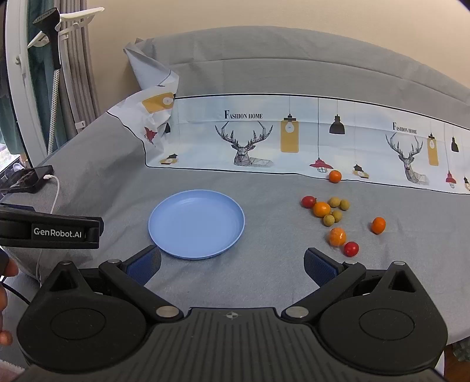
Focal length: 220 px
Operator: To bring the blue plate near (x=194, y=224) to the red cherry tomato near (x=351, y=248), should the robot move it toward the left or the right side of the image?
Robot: right
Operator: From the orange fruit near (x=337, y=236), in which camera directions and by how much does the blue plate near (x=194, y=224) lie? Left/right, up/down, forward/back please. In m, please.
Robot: 0.29m to the left / 0.02m up / 0.06m forward
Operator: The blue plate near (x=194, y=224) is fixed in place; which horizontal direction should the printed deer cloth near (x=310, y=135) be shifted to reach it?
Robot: left
